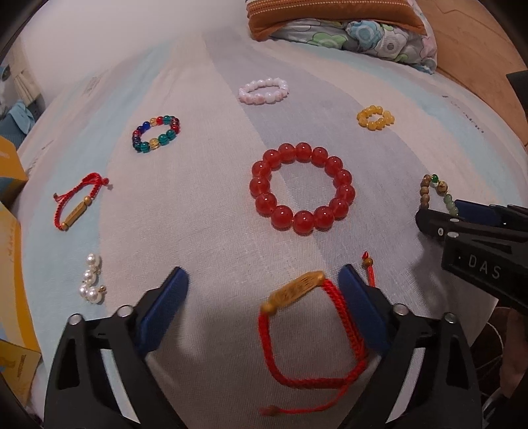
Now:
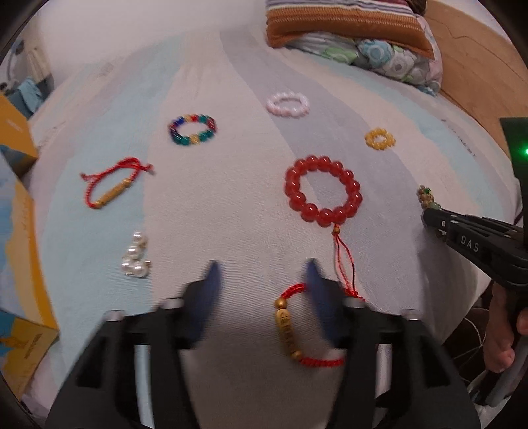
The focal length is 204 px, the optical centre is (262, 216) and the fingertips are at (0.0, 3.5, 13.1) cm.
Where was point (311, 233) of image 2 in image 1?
[285, 245]
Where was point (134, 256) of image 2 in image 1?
[90, 281]
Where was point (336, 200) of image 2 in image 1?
[320, 198]
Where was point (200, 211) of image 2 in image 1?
[152, 226]
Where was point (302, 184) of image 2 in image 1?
[273, 182]
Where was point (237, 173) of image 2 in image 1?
[196, 176]
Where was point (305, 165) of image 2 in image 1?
[276, 156]
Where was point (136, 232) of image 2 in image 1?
[90, 255]
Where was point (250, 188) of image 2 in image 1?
[209, 193]
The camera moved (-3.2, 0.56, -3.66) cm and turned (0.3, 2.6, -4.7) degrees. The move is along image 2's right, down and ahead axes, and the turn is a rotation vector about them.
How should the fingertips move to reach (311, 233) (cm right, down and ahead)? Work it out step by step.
In image 1: (285, 245)
Lens distortion: small
Corrected for the turn = (285, 245) rotated by (-0.3, -2.6, 4.7) degrees = (273, 247)
Parallax in x = 273 - 311 = -38 px
Pixels from centre = 273 - 262 = 11 px
Depth = (focal length * move right - pixels from centre * move ahead) / parallax = (204 * (-3.2) - 11 * (-3.66)) / (-38) = (-652.8 - (-40.26)) / (-38) = -612.54 / (-38) = 16.1 cm
Right of the camera = (x - centre x) * depth / focal length = (311 - 262) * 16.1 / 204 = 3.9 cm
Down from the camera = (y - centre y) * depth / focal length = (233 - 216) * 16.1 / 204 = 1.3 cm
Offset = (right, down, depth) - fingertips = (3.9, 1.3, 16.1) - (0.0, 3.5, 13.1) = (3.9, -2.2, 3.0) cm
Between the fingers? no
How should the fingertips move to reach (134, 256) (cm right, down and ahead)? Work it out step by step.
In image 1: (90, 281)
Lens distortion: too large to triangulate
Estimated depth: about 12.9 cm
Right of the camera: about -9.6 cm
Down from the camera: about 3.0 cm
Offset = (right, down, depth) - fingertips = (-9.6, 3.0, 12.9) - (0.0, 3.5, 13.1) = (-9.6, -0.5, -0.2) cm
Between the fingers? no
